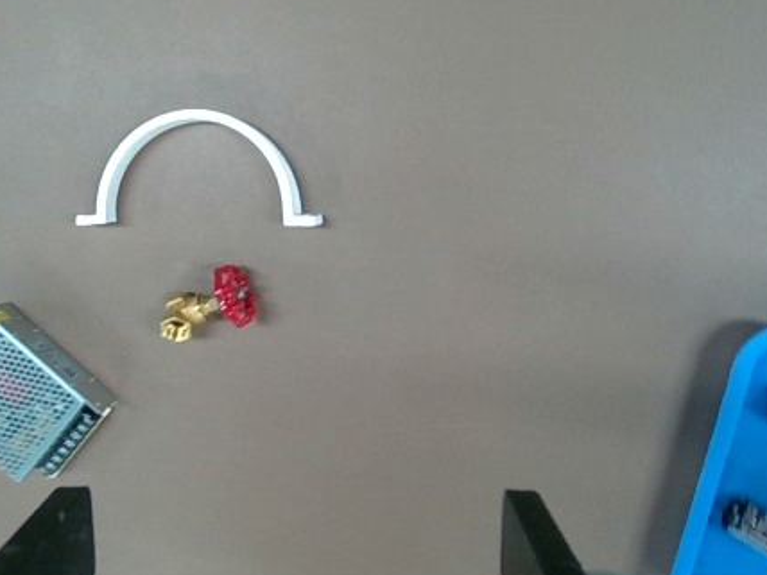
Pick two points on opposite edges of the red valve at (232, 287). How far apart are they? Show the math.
True size ≈ 4.9 cm
Endpoints: (224, 265), (246, 323)
Size in pixels = √((246 - 224)² + (323 - 265)²) = 62 px
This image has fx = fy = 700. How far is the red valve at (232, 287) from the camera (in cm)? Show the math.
Depth = focal length × true size / size in pixels = 700 × 4.9 / 62 = 55.3 cm
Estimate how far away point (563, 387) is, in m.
0.56
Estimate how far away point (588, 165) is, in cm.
53.9
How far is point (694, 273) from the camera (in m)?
0.54
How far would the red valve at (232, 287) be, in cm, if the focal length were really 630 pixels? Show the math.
Depth = focal length × true size / size in pixels = 630 × 4.9 / 62 = 49.8 cm
